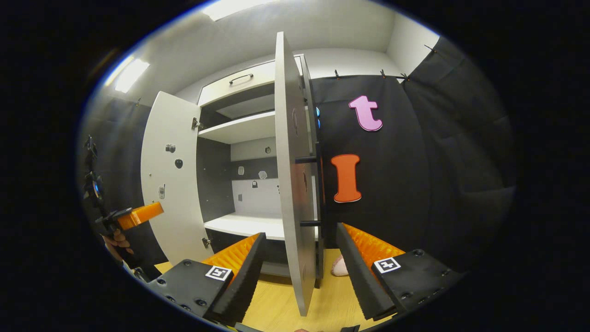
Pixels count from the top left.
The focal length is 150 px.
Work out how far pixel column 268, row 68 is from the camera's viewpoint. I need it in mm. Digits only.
416
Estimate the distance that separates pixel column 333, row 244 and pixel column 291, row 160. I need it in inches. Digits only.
28.3
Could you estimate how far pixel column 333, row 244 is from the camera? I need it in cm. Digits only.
67.8
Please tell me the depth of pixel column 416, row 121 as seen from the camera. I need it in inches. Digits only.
20.7
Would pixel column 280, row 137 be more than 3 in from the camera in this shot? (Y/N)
Y
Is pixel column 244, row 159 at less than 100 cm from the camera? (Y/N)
Y
